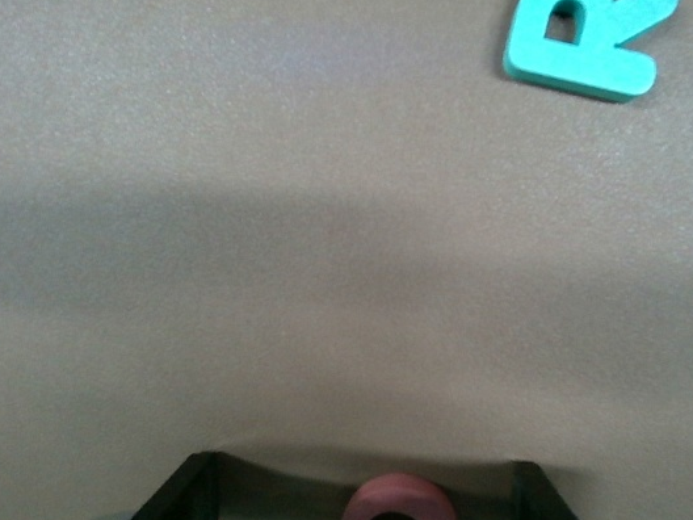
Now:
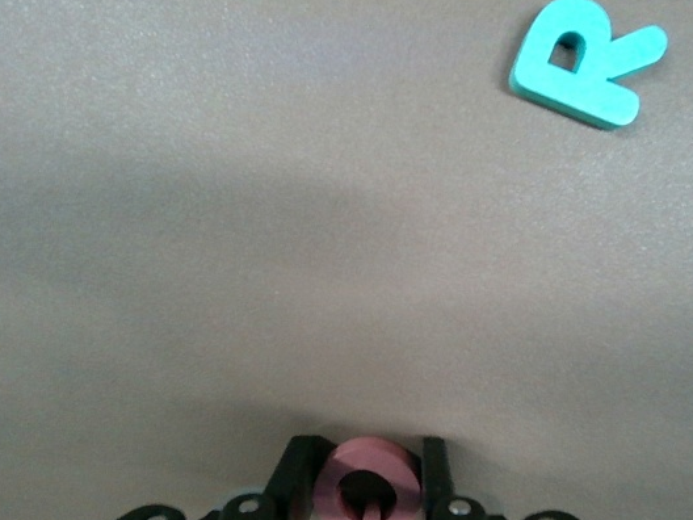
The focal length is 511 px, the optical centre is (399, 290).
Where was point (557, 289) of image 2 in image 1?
[589, 287]
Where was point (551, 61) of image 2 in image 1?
[548, 35]
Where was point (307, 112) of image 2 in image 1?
[287, 134]
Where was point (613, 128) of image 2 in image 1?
[629, 99]
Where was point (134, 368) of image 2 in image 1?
[146, 432]
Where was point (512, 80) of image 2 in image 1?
[507, 64]
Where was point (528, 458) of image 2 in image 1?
[582, 476]
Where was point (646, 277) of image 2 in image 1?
[689, 260]
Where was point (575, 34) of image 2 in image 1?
[571, 0]
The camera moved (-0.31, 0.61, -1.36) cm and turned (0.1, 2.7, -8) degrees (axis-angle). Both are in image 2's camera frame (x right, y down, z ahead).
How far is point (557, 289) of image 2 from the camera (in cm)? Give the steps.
In image 1: (589, 287)
Lens distortion: small
Corrected for the turn = (589, 287) rotated by (-0.1, -2.7, 8) degrees = (561, 312)
Parallax in y = 312 − 289 = 23 px
Pixels from centre = 312 − 290 = 22 px
Depth = (focal length × move down − pixels from centre × move ahead) ÷ parallax = (511 × 0.61 − 22 × (-1.36)) ÷ 23 = (311.71 − (-29.92)) ÷ 23 = 341.63 ÷ 23 = 14.9 cm
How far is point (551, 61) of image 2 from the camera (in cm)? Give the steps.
In image 1: (548, 35)
Lens distortion: small
Corrected for the turn = (548, 35) rotated by (-0.1, -2.7, 8) degrees = (555, 61)
Parallax in x = 555 − 551 = 4 px, too small to triangulate
Estimated depth ≈ 13.4 cm
